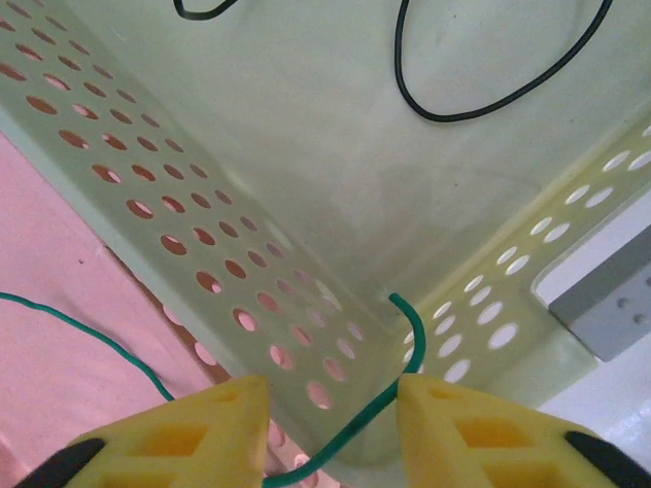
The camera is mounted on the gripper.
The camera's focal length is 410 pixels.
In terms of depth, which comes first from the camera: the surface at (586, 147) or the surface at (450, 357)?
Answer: surface at (450, 357)
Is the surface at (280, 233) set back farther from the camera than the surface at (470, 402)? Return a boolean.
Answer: True
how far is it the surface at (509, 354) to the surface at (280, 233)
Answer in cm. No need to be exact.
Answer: 10
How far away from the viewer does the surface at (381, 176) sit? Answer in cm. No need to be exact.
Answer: 16
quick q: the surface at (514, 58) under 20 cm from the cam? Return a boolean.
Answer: True
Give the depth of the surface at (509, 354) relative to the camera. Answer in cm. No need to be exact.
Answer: 9
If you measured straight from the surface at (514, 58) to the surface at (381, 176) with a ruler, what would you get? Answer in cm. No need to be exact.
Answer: 6
